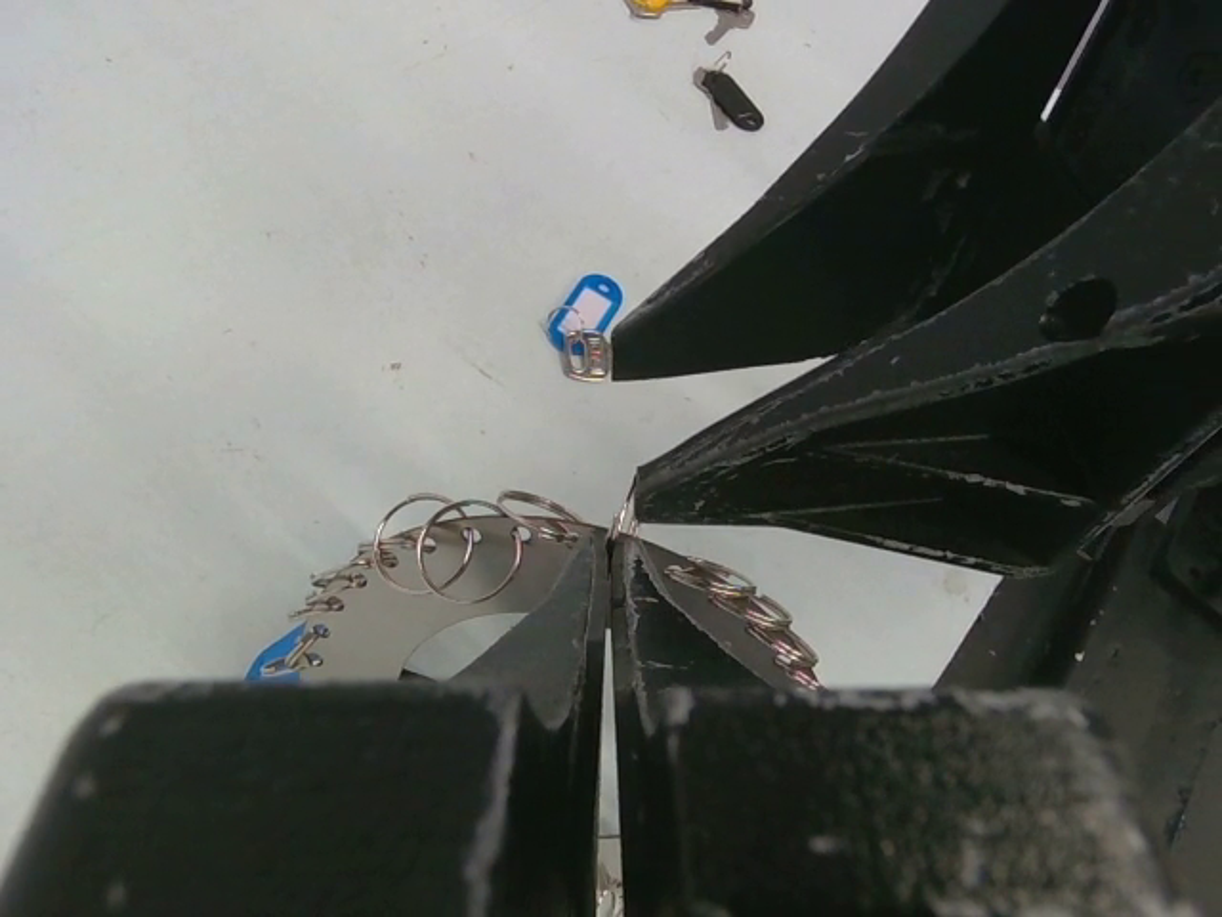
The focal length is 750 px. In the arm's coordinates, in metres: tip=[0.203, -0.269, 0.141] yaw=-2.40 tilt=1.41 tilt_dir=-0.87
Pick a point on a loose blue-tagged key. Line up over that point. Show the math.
Loose blue-tagged key: pixel (589, 321)
Going straight down, the gripper lands at: (529, 698)
Offset right in the picture ≈ 0.018 m
Offset up in the picture ≈ 0.169 m
Picture right, in the arm's axes = (cos(yaw), sin(yaw)) = (cos(-2.40), sin(-2.40)) = (-0.737, -0.675)
Picture up, in the arm's axes = (-sin(yaw), cos(yaw)) = (0.675, -0.737)
Move = offset right · picture right + offset up · picture up = 0.018 · (-0.737, -0.675) + 0.169 · (0.675, -0.737) = (0.101, -0.137) m
New position = tip + move = (0.203, -0.269) + (0.101, -0.137) = (0.304, -0.406) m
Distance to move = √(0.101² + (-0.137)²) = 0.170 m
Lined up to begin with (within 0.02 m)? 0.170 ≥ 0.02, so no
